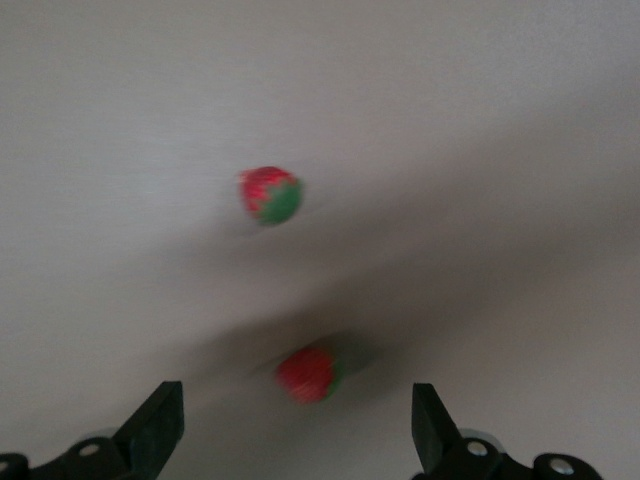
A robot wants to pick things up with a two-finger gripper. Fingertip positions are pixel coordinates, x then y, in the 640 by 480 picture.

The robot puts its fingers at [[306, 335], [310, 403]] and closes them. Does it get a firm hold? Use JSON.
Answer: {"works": true}

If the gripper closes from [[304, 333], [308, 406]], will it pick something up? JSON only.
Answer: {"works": true}

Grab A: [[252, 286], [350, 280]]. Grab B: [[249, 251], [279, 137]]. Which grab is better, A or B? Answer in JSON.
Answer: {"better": "B", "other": "misses"}

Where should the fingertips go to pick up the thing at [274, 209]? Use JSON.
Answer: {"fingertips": [[221, 194], [318, 196]]}

